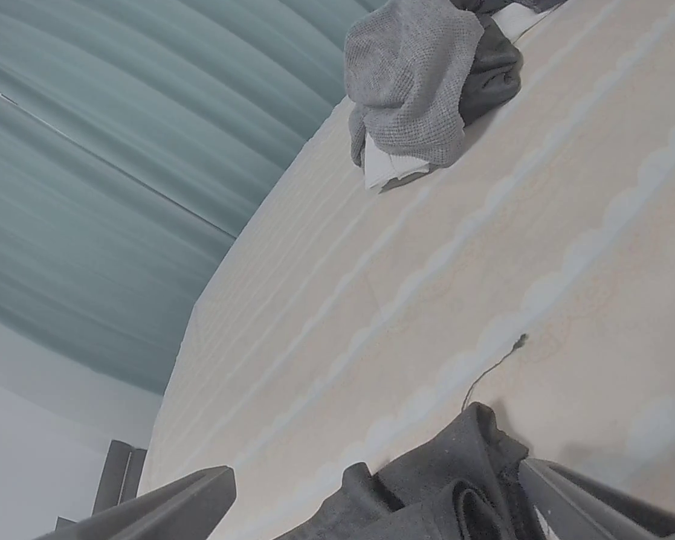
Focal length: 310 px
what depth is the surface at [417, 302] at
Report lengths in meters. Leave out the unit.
0.196
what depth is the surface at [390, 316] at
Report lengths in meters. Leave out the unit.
0.211
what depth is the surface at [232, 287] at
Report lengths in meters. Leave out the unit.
0.791
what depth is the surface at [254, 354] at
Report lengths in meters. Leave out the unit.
0.405
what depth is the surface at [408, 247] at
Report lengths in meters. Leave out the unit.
0.237
